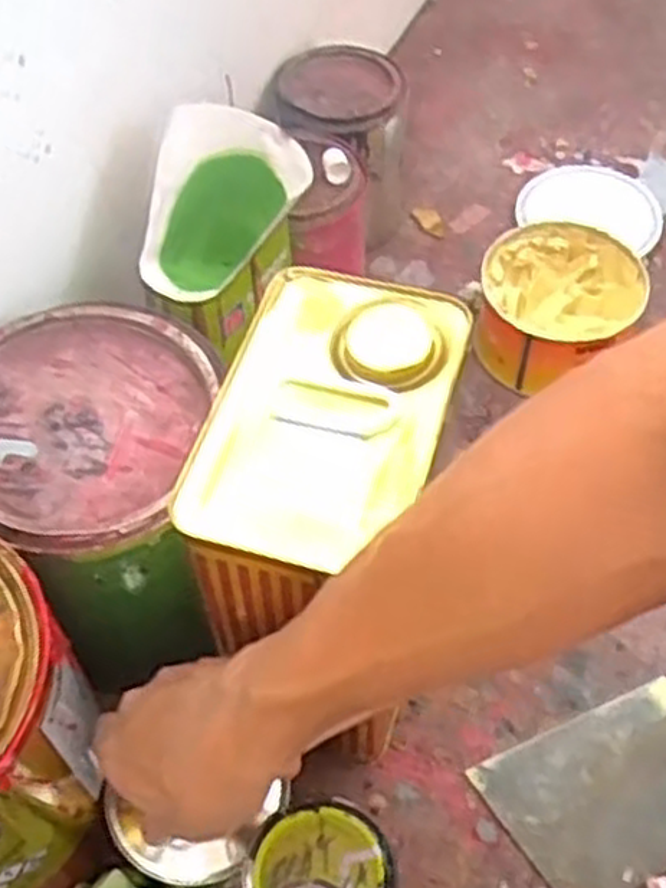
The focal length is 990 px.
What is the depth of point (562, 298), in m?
0.736
